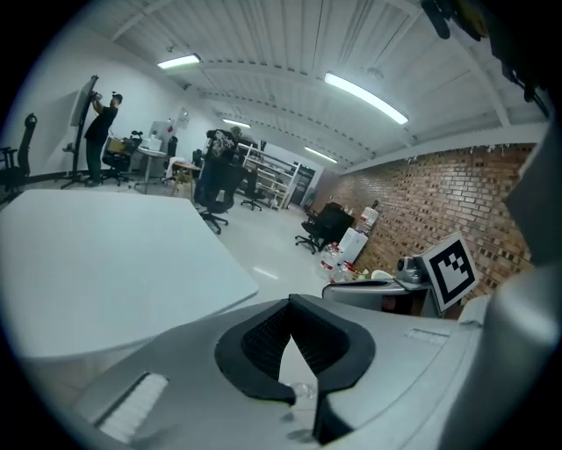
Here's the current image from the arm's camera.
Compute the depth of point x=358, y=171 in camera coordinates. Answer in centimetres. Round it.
around 322 centimetres
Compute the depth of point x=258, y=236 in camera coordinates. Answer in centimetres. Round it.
around 220 centimetres
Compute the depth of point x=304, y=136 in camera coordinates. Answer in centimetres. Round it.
around 367 centimetres
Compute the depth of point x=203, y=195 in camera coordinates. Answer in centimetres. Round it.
around 145 centimetres
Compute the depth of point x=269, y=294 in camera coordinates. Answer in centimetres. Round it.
around 114 centimetres
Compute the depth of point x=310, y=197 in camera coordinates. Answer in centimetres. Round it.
around 489 centimetres
